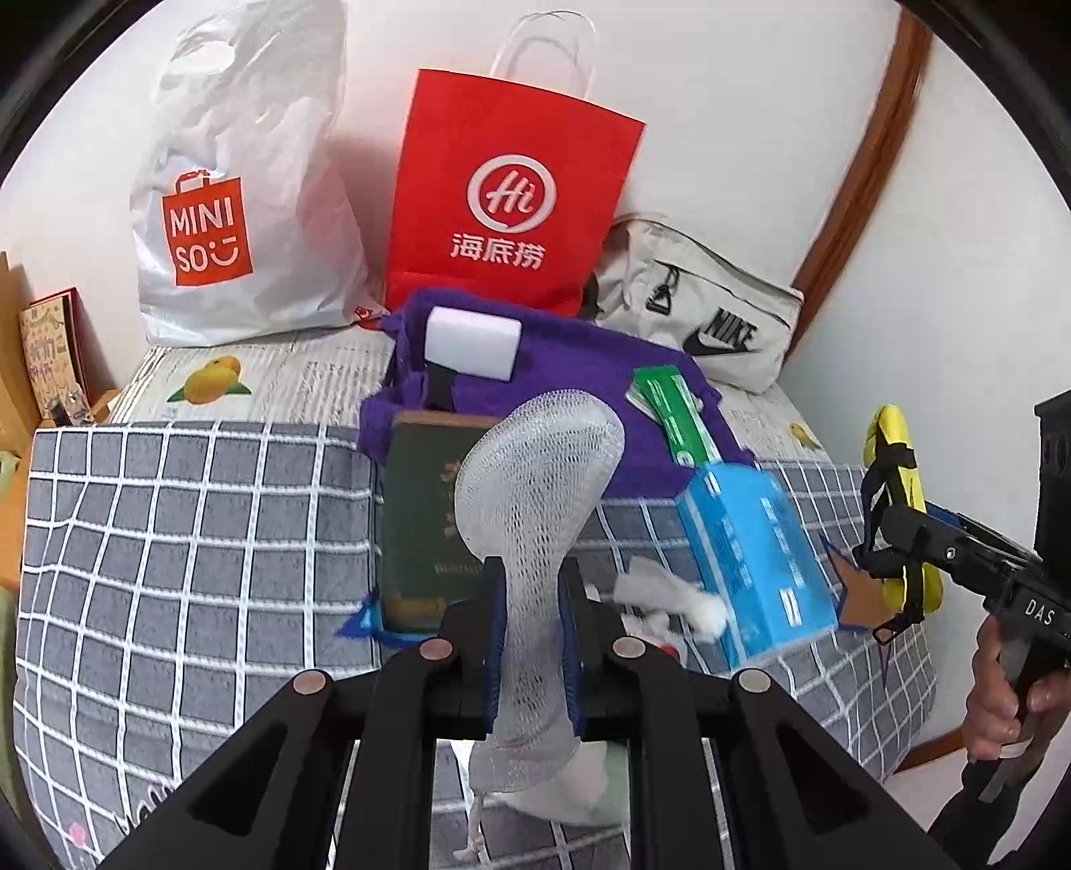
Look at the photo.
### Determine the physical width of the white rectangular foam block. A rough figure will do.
6 cm.

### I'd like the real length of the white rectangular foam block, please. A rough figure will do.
8 cm.

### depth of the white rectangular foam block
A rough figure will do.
35 cm.

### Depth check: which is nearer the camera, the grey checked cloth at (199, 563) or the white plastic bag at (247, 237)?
The grey checked cloth.

